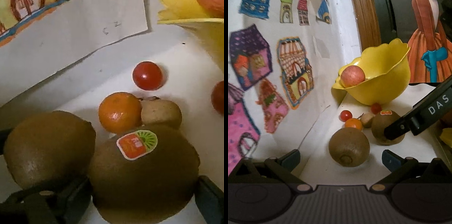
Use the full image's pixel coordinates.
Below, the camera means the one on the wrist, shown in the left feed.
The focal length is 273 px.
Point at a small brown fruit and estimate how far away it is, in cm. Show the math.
Position in the image: (162, 113)
Endpoints: (141, 110), (182, 115)
Size in pixels = √((182 − 141)² + (115 − 110)²) = 41 px
Physical size ≈ 2.9 cm
Depth = focal length × physical size / size in pixels = 273 × 2.9 / 41 = 19.3 cm
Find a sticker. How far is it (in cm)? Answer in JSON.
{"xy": [137, 145], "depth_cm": 12.3}
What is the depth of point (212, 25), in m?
0.125
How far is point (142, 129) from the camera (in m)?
0.132
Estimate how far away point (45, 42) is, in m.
0.203
